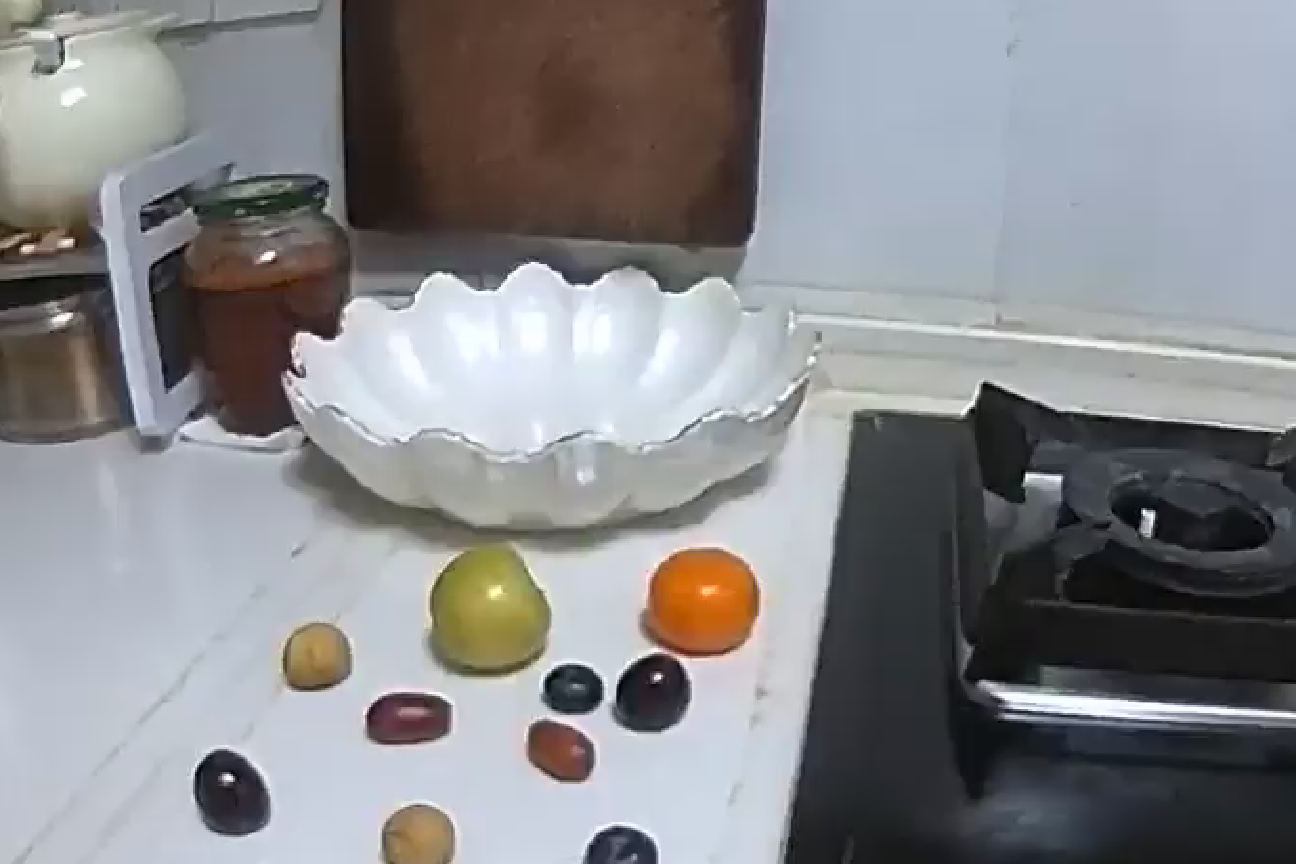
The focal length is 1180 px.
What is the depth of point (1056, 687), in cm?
43.3
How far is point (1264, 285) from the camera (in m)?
0.690
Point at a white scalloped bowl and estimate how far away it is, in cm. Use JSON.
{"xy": [534, 402], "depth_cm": 68.6}
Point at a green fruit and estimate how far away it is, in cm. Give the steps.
Pixel: (492, 618)
Opposite edges: (490, 543), (490, 671)
Apparent size = 671 - 543 = 128 px
Real size ≈ 5.0 cm
Depth = focal length * real size / apparent size = 1180 * 5.0 / 128 = 46.1 cm
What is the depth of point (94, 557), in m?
0.537
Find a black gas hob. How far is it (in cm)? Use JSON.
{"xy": [970, 859], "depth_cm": 36.4}
